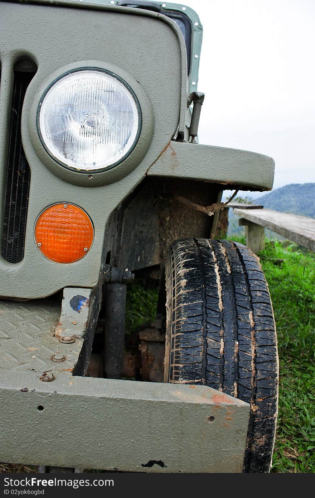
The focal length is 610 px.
Quick one: depth of the tire near (224,332)?
[A] 0.36m
[B] 1.97m
[C] 0.63m
[D] 1.12m
-> [D] 1.12m
With the gripper opened to 0.19m, will the turn signal housing fit between the fingers?
[A] Yes
[B] No
-> [A] Yes
i wonder if the headlight lens near (89,120) is wider than 0.08m
[A] Yes
[B] No
-> [A] Yes
To pick up the headlight bezel near (110,170), how wide is it across?
[A] 0.15m
[B] 0.22m
-> [B] 0.22m
How wide is the tire near (224,332), so I know how far to open the claw?
[A] 0.40m
[B] 0.21m
-> [B] 0.21m
